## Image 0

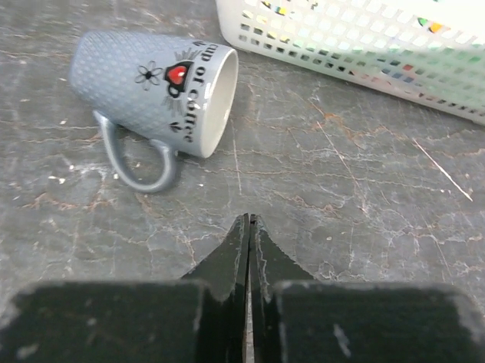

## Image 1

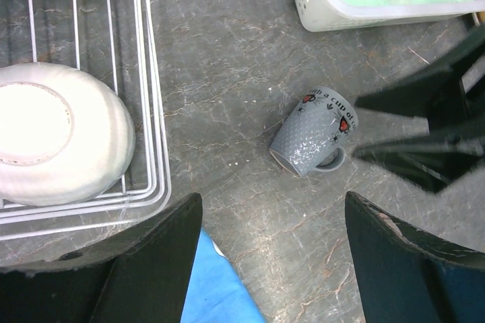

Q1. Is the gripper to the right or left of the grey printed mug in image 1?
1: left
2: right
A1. 1: left

